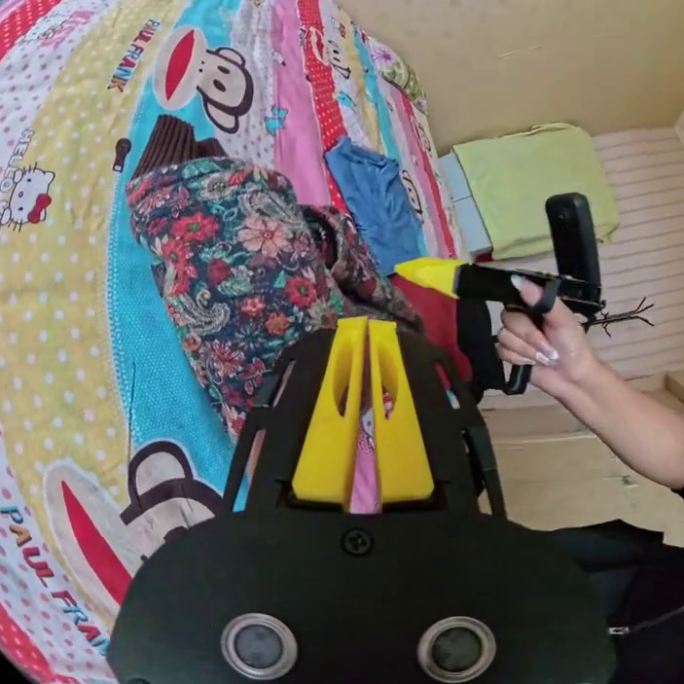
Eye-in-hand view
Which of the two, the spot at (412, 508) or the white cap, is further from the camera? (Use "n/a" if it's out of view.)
n/a
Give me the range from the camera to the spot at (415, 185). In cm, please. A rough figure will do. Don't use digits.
Sixty-nine centimetres.
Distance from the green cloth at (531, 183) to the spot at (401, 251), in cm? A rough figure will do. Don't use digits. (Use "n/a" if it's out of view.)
One hundred fifty-three centimetres.
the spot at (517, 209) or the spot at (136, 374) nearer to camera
The spot at (136, 374).
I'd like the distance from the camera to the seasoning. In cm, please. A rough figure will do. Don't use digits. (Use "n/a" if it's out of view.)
n/a
